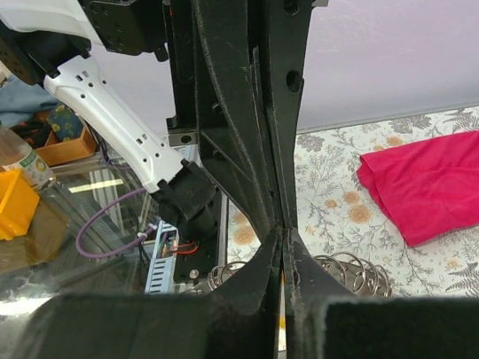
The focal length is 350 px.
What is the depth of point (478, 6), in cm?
66.8
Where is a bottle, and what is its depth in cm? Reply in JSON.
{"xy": [15, 152], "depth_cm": 68.3}
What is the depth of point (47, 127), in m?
0.808
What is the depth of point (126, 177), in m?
0.749
